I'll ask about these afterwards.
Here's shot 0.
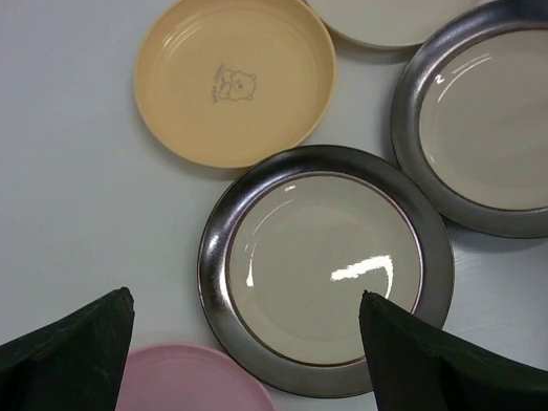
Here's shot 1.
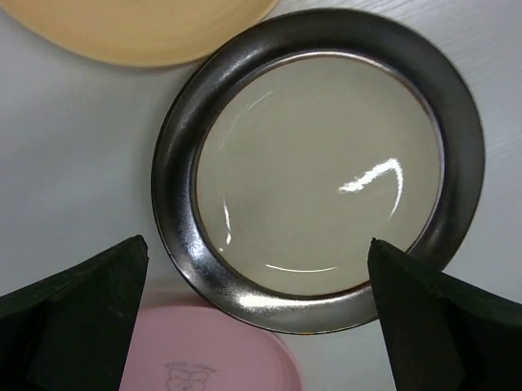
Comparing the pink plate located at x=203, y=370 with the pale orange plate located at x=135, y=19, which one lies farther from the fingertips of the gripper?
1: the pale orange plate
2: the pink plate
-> 2
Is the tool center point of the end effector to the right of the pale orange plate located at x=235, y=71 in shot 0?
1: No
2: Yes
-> 2
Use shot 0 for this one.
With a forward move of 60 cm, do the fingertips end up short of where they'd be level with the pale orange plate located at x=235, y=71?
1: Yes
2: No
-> 2
